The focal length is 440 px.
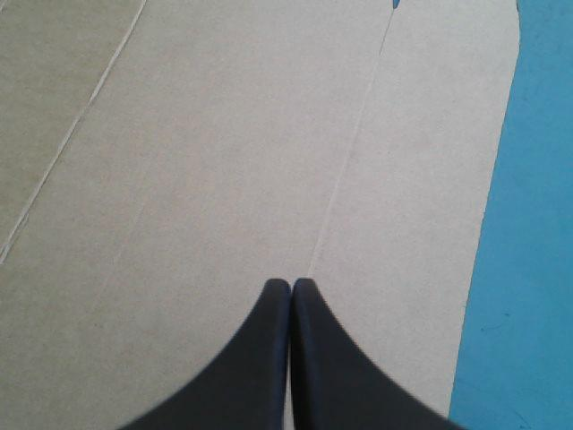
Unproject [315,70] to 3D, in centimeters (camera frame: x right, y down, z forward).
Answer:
(2.2, -9.2, 33.0)

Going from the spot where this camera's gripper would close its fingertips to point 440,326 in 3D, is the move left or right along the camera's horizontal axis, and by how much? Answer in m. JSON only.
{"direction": "right", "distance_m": 0.096}

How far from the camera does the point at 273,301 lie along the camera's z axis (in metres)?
0.103

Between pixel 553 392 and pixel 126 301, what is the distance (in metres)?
0.266

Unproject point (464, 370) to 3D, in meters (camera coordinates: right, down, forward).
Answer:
(0.109, 0.107, 0.272)

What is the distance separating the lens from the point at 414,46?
340 mm

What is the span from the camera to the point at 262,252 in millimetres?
287

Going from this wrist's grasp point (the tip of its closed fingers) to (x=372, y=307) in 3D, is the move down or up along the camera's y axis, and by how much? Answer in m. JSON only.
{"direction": "down", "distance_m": 0.040}

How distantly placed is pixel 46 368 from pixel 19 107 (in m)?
0.175

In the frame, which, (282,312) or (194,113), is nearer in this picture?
(282,312)

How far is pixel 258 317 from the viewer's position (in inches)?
3.76

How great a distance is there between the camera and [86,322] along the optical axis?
0.269m

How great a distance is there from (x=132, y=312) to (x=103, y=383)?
1.65 inches

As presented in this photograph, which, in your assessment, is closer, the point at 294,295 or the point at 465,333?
the point at 294,295

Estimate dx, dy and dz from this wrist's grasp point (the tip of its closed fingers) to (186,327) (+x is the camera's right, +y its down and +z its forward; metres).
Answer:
(-0.062, 0.049, 0.148)

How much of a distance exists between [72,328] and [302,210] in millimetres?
158

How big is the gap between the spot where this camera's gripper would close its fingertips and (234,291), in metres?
0.162

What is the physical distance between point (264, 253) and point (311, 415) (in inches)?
8.82

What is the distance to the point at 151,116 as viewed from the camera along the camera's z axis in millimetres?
312

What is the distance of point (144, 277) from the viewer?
0.913 feet

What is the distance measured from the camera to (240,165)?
30.4cm

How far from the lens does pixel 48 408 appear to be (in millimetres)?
254

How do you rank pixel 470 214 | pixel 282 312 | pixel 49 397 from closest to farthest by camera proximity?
1. pixel 282 312
2. pixel 49 397
3. pixel 470 214

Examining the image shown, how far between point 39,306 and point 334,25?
282 mm

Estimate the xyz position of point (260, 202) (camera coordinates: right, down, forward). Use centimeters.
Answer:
(-1.7, 0.5, 29.7)

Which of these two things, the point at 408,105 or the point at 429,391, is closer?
the point at 429,391

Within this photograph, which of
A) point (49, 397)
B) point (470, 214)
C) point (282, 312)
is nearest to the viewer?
point (282, 312)
